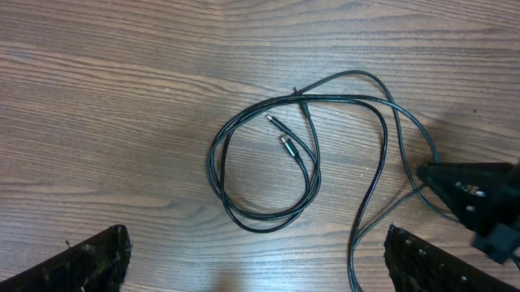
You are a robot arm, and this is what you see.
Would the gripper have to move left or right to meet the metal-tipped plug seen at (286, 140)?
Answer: Right.
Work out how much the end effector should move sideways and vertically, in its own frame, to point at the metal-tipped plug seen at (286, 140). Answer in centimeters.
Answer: Right: 3.2 centimetres and down: 6.8 centimetres.
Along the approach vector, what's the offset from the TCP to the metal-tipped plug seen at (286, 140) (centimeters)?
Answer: 23.1 centimetres.
